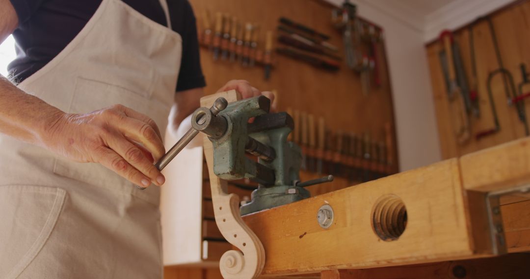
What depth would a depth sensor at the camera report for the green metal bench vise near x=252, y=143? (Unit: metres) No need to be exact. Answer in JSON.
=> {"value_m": 0.98}
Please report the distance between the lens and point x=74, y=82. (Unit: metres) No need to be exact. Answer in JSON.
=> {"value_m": 1.13}
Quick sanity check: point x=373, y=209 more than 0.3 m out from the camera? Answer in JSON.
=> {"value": true}
